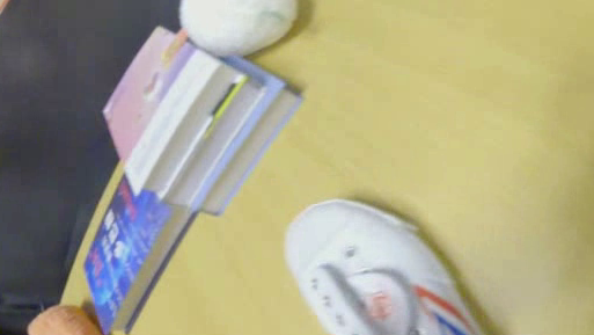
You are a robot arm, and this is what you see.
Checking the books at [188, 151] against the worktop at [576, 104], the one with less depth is the worktop.
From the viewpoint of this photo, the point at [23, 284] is 729 mm away.
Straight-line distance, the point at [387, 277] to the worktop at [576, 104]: 193 mm.
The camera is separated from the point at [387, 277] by 210 mm.
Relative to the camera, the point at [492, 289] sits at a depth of 213 mm.
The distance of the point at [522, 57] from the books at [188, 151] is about 313 mm.
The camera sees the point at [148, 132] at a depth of 383 mm.
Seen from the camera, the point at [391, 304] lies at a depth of 200 mm.
